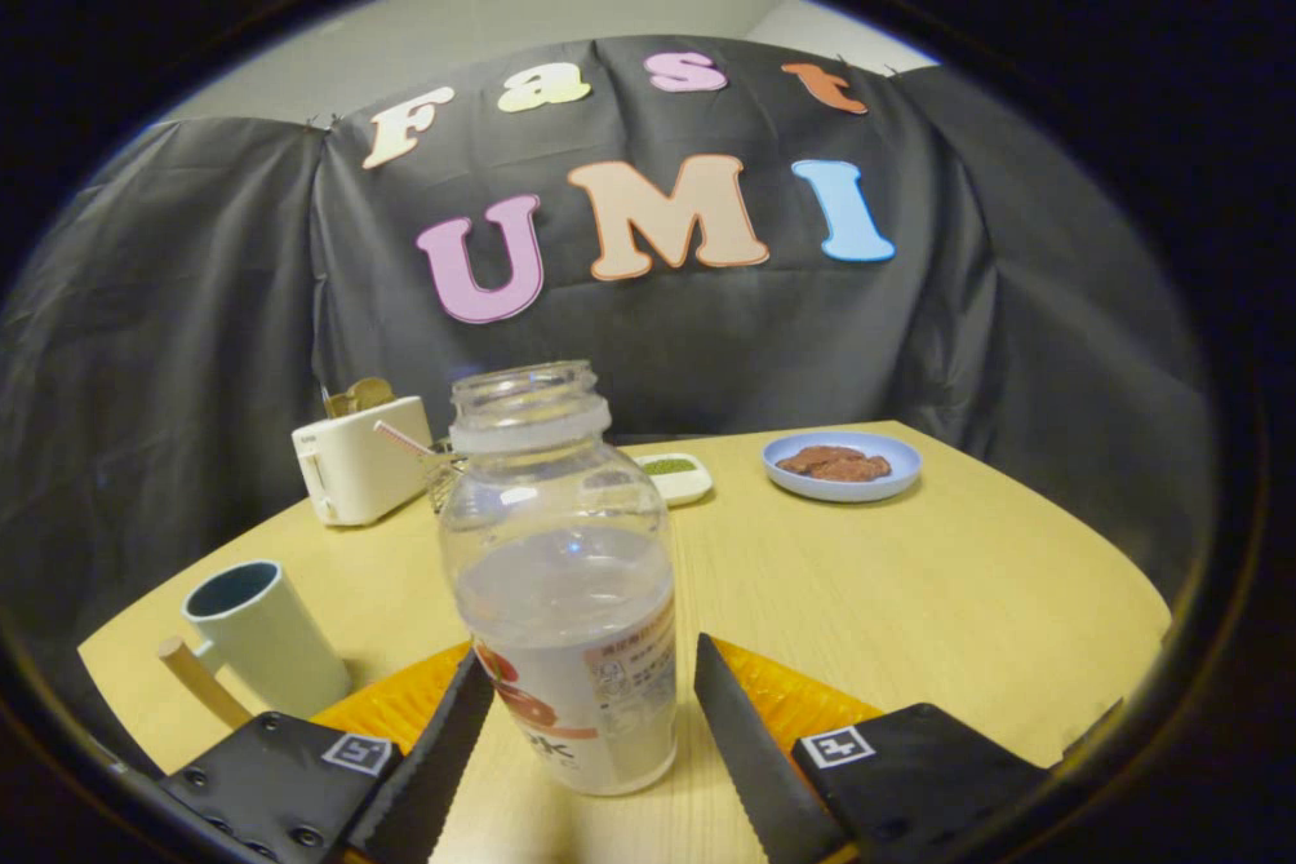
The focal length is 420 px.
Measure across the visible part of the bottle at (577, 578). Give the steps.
Actual size ≈ 5.6 cm
Endpoints: (453, 590), (672, 570)
Size in pixels = √((672 - 453)² + (590 - 570)²) = 220 px
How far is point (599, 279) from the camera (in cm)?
73.1
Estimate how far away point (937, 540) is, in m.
0.281
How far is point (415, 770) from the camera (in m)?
0.064
